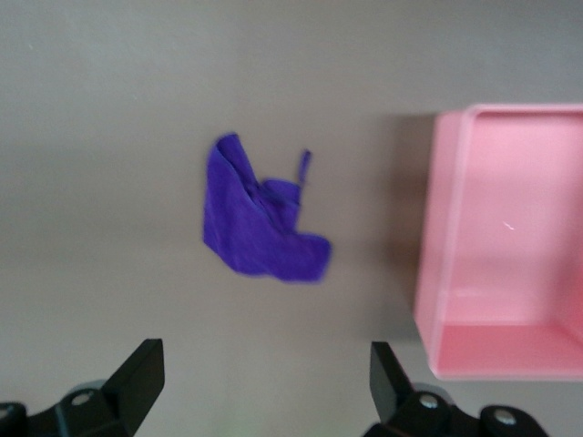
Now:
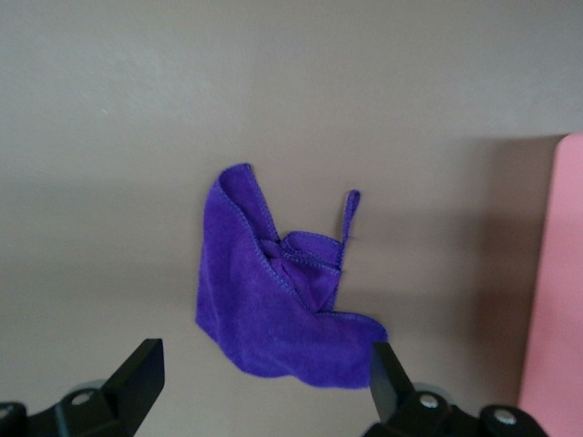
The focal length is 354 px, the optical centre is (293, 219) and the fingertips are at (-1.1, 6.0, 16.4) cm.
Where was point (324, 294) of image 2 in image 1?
[288, 220]
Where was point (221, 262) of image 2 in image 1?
[219, 200]
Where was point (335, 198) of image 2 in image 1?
[294, 155]
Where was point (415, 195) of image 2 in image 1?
[346, 153]
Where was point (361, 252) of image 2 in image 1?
[311, 192]
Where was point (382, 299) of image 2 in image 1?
[326, 223]
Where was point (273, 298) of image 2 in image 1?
[255, 222]
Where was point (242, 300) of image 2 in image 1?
[234, 224]
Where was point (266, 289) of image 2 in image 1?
[250, 217]
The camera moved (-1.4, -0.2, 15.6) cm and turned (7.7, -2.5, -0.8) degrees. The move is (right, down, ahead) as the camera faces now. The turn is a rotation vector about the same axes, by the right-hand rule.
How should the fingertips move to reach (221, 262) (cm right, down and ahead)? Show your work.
Match in image 1: (219, 200)
Lens distortion: small, but the point shifts too little to triangulate reliably
Depth ≈ 30.5 cm
Right of the camera = (x − centre x) × depth ÷ focal length = (221 − 293) × 30.5 ÷ 354 = -6.2 cm
Down from the camera = (y − centre y) × depth ÷ focal length = (262 − 219) × 30.5 ÷ 354 = 3.7 cm
From the fingertips = (right, down, depth) − fingertips = (-6.2, 3.7, 30.5) − (-1.1, 6.0, 16.4) = (-5.1, -2.3, 14.1) cm
Between the fingers? no
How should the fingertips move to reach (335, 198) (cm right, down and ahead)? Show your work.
Match in image 1: (294, 155)
Lens distortion: small
Corrected for the turn = (294, 155) rotated by (-7.7, 2.5, 0.8) degrees = (310, 203)
Disparity in x = 310 − 335 = -25 px
Pixels from centre = 310 − 293 = 17 px
Depth = (focal length × move right − pixels from centre × move ahead) ÷ disparity = (354 × (-1.4) − 17 × 15.6) ÷ (-25) = (-495.6 − 265.2) ÷ (-25) = -760.8 ÷ (-25) = 30.4 cm
Right of the camera = (x − centre x) × depth ÷ focal length = (335 − 293) × 30.4 ÷ 354 = 3.6 cm
Down from the camera = (y − centre y) × depth ÷ focal length = (198 − 219) × 30.4 ÷ 354 = -1.8 cm
From the fingertips = (right, down, depth) − fingertips = (3.6, -1.8, 30.4) − (-1.1, 6.0, 16.4) = (4.7, -7.8, 14.0) cm
Between the fingers? no
